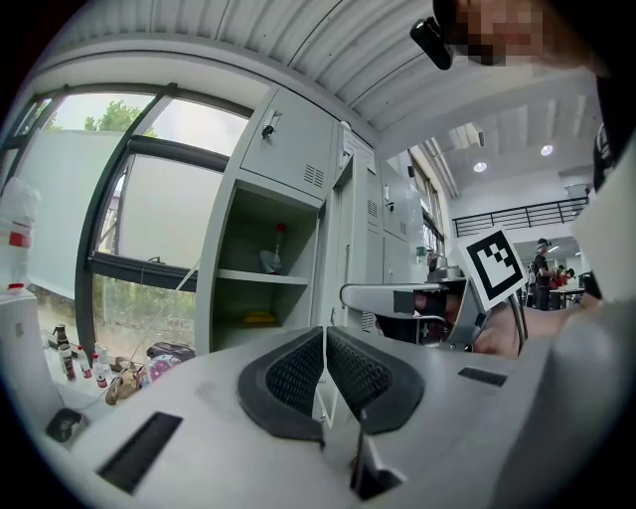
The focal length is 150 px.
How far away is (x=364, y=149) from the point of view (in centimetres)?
62.1

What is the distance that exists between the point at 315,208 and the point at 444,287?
0.384 m

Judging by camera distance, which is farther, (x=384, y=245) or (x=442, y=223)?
(x=442, y=223)

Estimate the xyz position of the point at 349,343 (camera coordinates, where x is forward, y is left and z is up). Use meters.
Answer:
(0.082, -0.018, -0.054)

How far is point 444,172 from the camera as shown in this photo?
164.73 inches

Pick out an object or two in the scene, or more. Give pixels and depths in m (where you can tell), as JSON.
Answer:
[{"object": "shelf", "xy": [263, 278], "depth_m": 0.331}, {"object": "door", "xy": [338, 249]}]

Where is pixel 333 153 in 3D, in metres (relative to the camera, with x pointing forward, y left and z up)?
(0.493, -0.050, 0.372)

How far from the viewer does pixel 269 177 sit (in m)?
0.351

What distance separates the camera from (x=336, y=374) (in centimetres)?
9.0

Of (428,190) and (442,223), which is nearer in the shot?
(428,190)

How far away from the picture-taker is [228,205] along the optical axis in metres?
0.294

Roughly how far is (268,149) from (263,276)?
13.40 inches

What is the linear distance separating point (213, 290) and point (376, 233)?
1.898 feet

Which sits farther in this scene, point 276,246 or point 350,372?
point 276,246

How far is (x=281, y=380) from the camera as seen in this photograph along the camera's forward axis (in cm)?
6.1

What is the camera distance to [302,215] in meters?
0.495

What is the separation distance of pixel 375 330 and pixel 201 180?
1383mm

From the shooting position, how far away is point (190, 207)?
2.666 feet
